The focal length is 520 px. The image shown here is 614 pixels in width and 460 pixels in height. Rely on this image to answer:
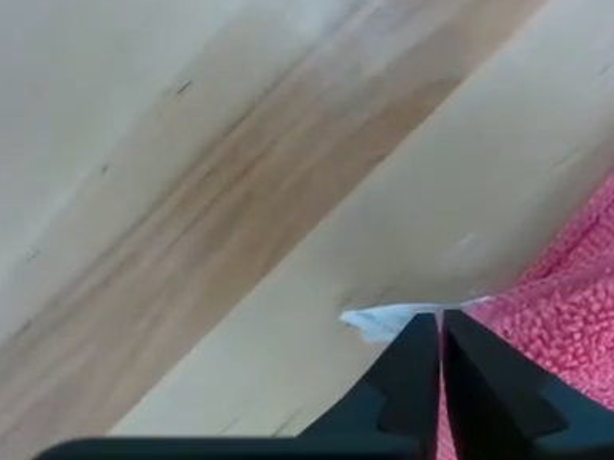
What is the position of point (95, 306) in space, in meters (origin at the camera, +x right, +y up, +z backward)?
(-0.049, -0.018, -0.132)

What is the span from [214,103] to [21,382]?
8.5cm

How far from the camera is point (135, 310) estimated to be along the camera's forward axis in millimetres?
130

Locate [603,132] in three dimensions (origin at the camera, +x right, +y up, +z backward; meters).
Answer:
(0.064, 0.021, -0.103)

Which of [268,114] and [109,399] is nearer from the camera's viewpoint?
[268,114]

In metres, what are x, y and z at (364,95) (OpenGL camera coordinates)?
(0.013, 0.029, -0.111)

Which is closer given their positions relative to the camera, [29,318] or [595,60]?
[595,60]

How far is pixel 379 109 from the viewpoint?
0.111 m

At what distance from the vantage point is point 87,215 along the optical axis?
0.127m

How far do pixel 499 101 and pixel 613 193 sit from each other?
0.104 ft

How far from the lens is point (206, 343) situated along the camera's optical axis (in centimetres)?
12.9

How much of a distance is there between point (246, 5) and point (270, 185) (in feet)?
0.123

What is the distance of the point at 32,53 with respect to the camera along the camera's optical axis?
0.399 ft

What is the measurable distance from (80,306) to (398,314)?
0.076 m

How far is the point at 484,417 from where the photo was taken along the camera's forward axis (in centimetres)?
6.9

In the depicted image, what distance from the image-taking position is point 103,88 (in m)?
0.120

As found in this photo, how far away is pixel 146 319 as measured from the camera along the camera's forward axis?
0.427 feet

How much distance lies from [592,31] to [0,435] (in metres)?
0.171

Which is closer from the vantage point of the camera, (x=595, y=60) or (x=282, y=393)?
(x=595, y=60)

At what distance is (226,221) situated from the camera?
0.399 ft

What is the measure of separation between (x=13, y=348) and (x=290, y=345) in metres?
0.068
